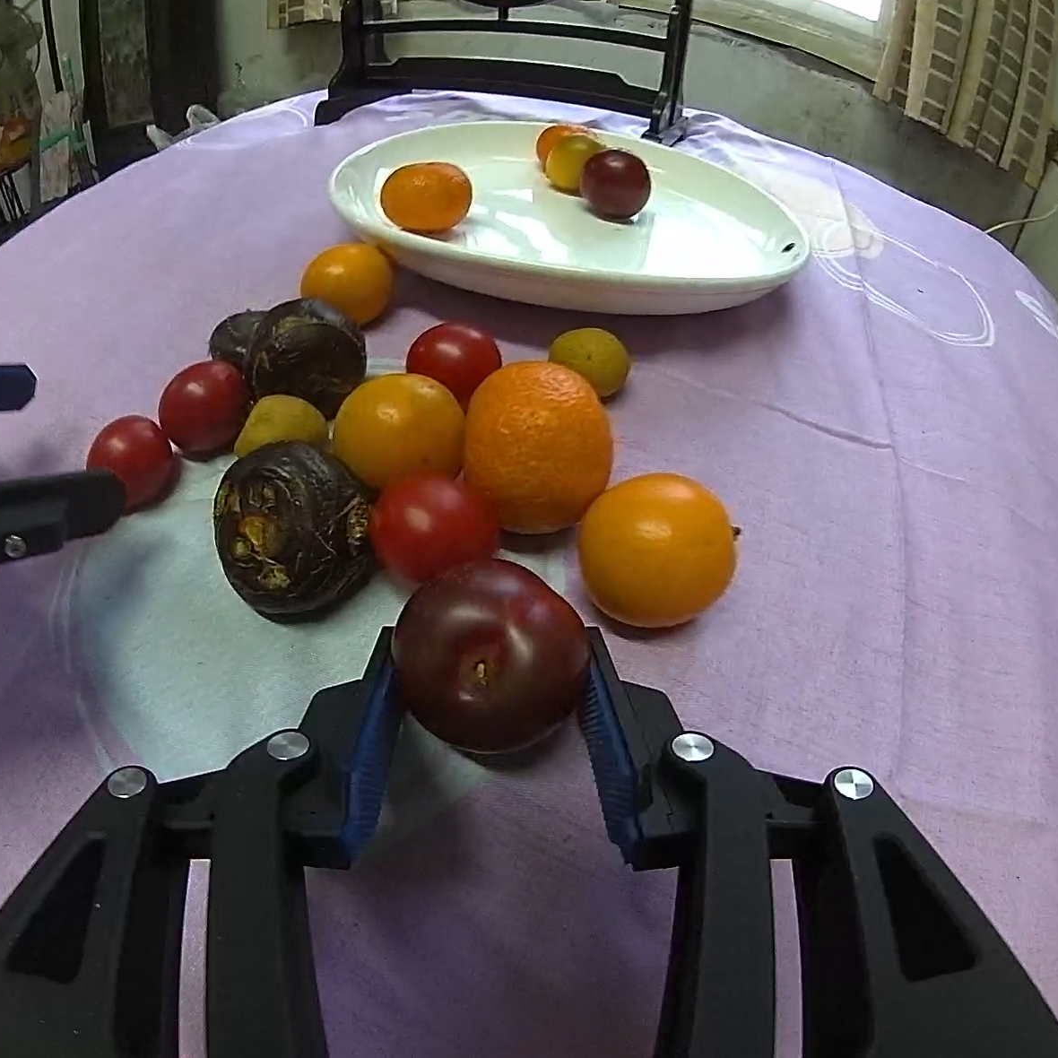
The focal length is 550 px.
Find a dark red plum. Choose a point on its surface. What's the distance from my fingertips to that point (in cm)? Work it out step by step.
Where the fingertips would meet: pixel (497, 655), depth ≈ 12.9 cm
Dark red plum: pixel (490, 655), depth ≈ 9.4 cm
Forward = object depth - fingertip depth = 9.4 - 12.9 = -3.5 cm
Right of the fingertips ≈ -0.1 cm
Down from the fingertips ≈ -1.0 cm
Distance = sqrt(forward^2 + right^2 + down^2) = sqrt((-3.5)^2 + (-0.1)^2 + (-1.0)^2) = 3.6 cm
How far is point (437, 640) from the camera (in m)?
0.096
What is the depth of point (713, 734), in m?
0.119
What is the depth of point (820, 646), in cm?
13.3
